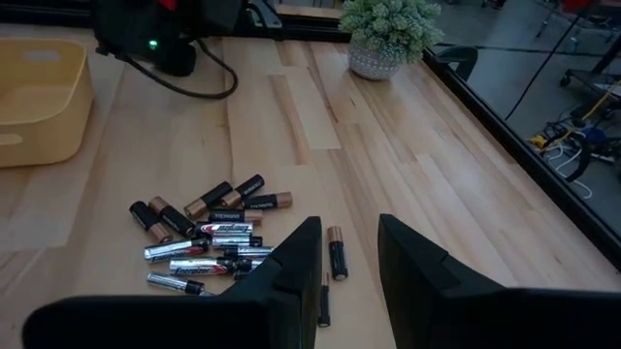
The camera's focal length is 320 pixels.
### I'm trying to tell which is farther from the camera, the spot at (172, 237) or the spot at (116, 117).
The spot at (116, 117)

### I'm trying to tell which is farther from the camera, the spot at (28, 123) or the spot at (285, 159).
The spot at (285, 159)

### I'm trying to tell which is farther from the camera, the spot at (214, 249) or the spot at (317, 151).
The spot at (317, 151)

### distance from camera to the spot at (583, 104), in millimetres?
2513 mm

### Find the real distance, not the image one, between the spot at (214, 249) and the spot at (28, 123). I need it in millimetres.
191 mm

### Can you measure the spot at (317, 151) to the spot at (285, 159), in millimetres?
43 mm

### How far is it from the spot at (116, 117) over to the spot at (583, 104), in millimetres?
3255 mm

